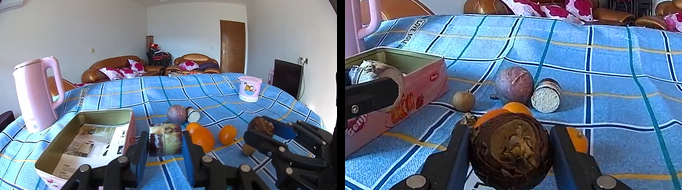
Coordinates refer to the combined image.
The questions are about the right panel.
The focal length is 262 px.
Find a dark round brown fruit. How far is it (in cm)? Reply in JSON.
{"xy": [509, 153], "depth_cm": 9.9}
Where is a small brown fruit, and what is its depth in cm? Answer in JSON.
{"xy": [464, 100], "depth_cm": 29.5}
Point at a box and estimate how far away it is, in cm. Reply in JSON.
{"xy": [419, 81], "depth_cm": 29.9}
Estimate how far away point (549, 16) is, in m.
2.623
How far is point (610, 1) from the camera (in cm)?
382.0
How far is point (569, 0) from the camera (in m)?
3.109
